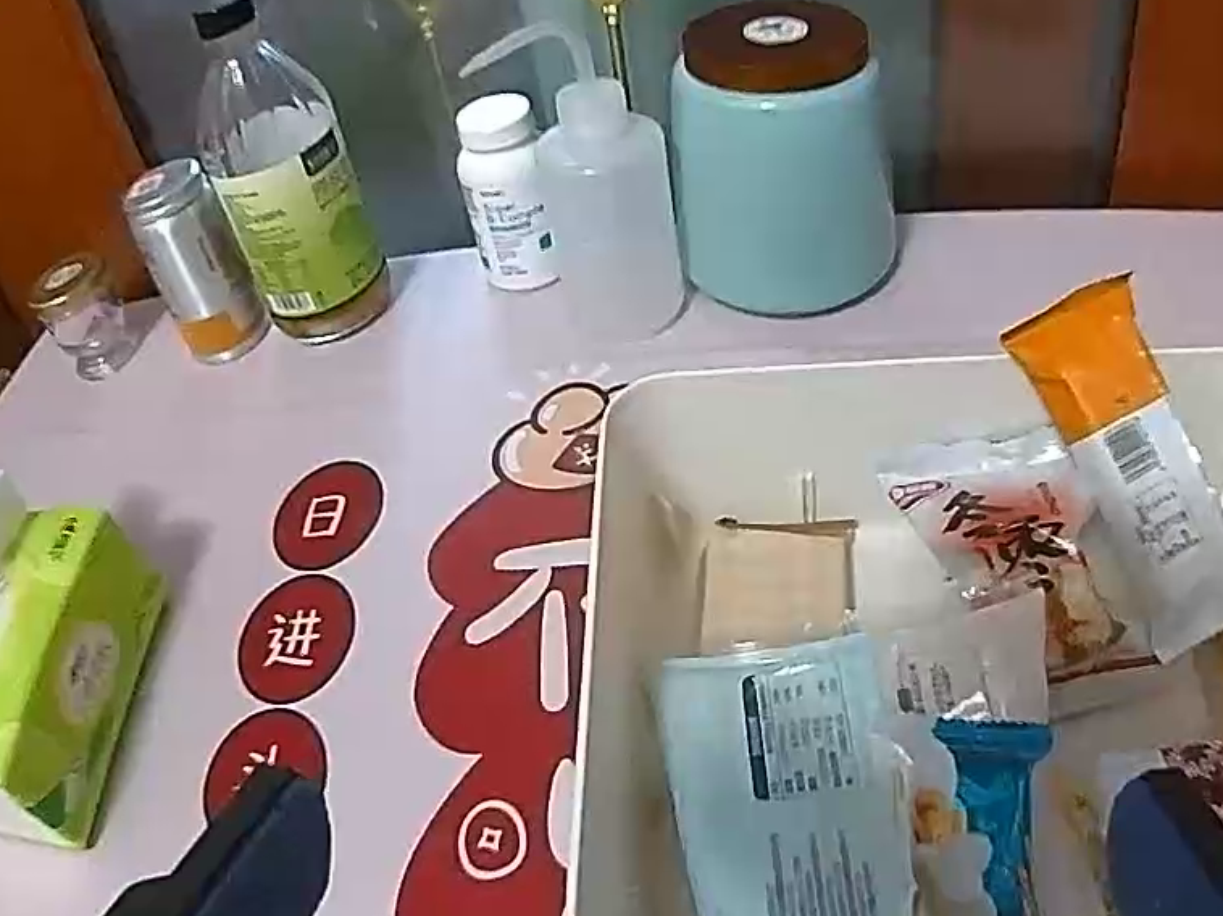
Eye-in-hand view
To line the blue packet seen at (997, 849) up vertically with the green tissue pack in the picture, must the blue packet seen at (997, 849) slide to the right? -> No.
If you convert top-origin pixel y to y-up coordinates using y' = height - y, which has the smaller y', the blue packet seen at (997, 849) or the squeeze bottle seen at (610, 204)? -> The blue packet.
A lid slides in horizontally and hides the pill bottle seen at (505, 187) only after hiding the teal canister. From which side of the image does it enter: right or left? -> Right.
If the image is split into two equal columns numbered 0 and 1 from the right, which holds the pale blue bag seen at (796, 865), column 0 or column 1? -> Column 0.
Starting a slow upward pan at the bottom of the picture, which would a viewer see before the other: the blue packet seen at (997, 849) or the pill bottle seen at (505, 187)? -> The blue packet.
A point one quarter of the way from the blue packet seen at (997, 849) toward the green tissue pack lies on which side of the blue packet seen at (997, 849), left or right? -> Left.
